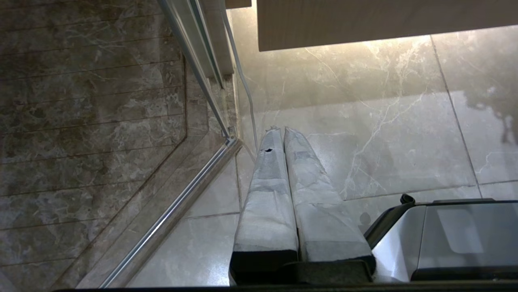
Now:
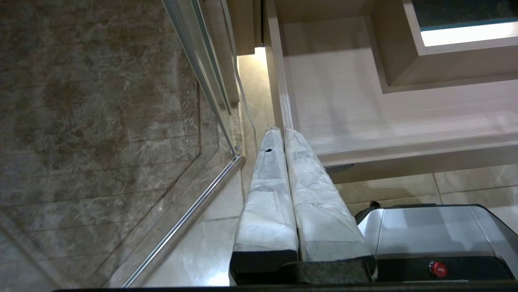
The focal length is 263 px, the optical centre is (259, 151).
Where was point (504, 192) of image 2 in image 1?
out of view
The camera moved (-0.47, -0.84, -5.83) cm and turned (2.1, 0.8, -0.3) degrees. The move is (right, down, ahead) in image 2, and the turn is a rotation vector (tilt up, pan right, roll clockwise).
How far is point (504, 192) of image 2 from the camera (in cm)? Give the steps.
Same point in image 1: out of view, so can't triangulate
Depth by eye: about 69.9 cm
